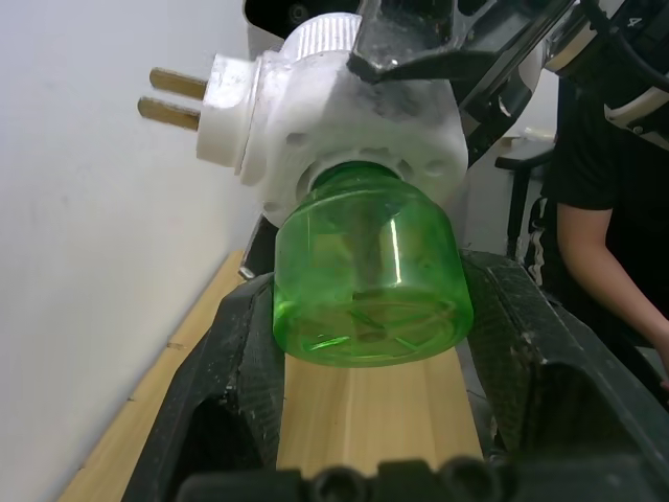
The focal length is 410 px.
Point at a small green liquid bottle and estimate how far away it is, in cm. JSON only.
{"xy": [366, 277], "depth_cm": 7.9}
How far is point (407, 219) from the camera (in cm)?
8.6
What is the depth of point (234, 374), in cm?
6.4
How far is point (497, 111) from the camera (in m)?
0.137
